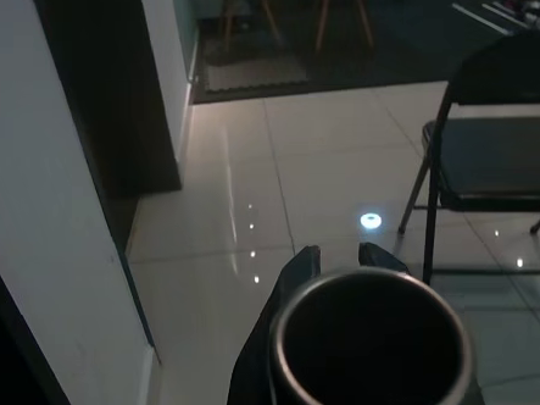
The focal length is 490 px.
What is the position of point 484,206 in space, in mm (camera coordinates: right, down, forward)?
(378, 8, 846)

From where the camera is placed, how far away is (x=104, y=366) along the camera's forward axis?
69.7 cm

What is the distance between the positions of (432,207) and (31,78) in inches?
26.33

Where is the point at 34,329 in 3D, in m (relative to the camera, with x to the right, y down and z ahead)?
(-0.230, 0.125, 0.498)

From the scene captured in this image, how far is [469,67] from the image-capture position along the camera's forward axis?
0.745 meters

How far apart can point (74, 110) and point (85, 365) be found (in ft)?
1.149

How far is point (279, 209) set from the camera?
1.396 m

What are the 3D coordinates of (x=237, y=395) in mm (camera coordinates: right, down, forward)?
(-5, 28, 71)

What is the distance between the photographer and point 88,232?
72.0 centimetres

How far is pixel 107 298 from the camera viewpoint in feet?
2.509

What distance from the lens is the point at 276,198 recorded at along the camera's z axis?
1437mm

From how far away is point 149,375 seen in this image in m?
0.896

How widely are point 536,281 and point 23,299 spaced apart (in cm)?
104.4

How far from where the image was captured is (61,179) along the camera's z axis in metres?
0.646

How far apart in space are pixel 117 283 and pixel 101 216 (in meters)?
0.115

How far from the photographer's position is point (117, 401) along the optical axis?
73.3cm
